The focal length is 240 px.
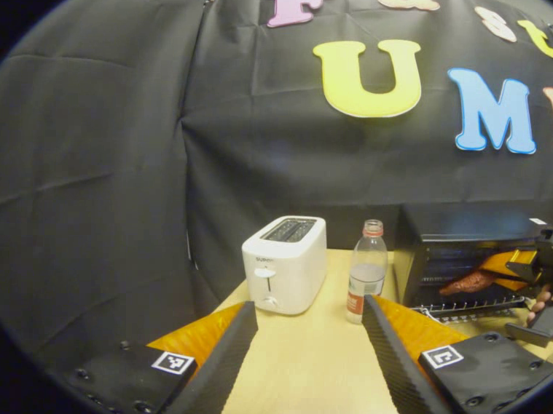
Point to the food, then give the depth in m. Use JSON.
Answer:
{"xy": [468, 284], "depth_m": 0.291}

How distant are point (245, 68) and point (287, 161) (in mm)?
428

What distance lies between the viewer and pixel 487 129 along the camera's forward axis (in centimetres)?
47.2

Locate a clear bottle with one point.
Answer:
[366,271]

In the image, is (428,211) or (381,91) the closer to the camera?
(428,211)

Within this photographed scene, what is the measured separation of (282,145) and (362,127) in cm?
25.9

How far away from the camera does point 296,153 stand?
712 mm

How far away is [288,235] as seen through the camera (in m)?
0.460

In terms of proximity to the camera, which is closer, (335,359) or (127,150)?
(335,359)

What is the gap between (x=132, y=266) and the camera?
2.063 feet

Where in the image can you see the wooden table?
[308, 398]

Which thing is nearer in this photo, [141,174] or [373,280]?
[373,280]

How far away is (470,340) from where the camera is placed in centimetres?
5.5

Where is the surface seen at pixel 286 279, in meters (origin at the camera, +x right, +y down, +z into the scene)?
(0.016, 0.148, 0.404)

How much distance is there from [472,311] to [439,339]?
43.9 centimetres

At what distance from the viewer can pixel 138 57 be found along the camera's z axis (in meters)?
0.538

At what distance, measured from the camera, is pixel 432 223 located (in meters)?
0.368

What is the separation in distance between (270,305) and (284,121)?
1.959 feet

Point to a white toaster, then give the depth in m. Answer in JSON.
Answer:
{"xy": [284, 263], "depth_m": 0.394}

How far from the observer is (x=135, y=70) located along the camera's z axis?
547 mm

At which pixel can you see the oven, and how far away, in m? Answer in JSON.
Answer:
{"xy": [461, 252], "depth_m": 0.290}

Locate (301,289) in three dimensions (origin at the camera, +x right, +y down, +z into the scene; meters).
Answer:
(0.044, 0.179, 0.415)
